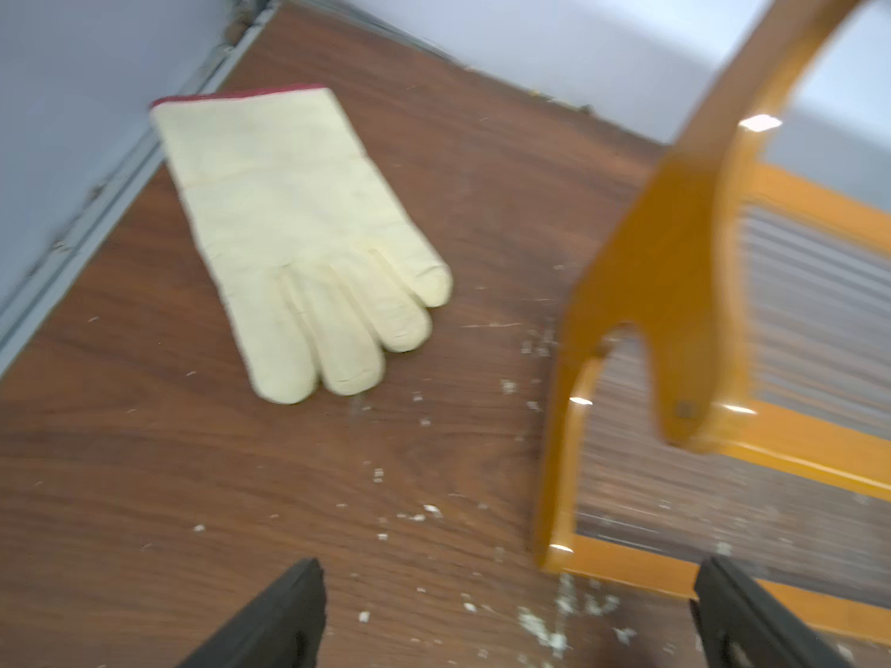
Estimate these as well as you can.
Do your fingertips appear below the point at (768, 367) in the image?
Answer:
yes
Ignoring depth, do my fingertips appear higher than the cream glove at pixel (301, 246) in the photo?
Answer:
no
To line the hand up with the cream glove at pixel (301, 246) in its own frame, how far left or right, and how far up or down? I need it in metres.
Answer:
0.140 metres to the left / 0.024 metres up
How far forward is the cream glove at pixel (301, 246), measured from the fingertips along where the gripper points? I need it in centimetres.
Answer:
21.4 centimetres
